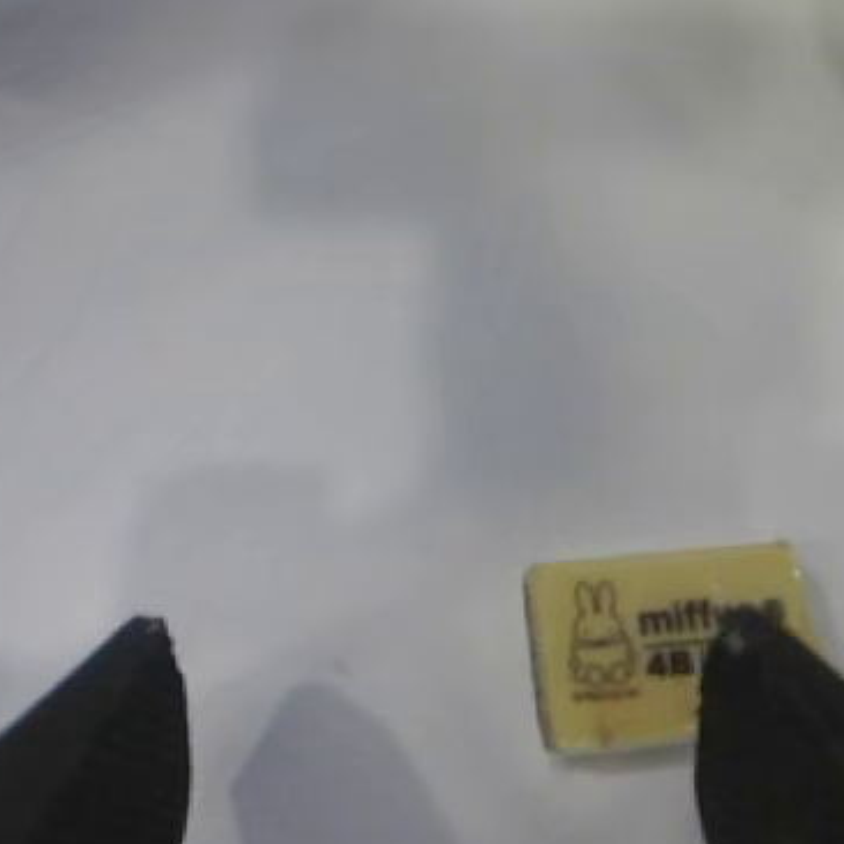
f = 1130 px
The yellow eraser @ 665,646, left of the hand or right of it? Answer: Right
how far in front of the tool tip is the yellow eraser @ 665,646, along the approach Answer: 0.3 in
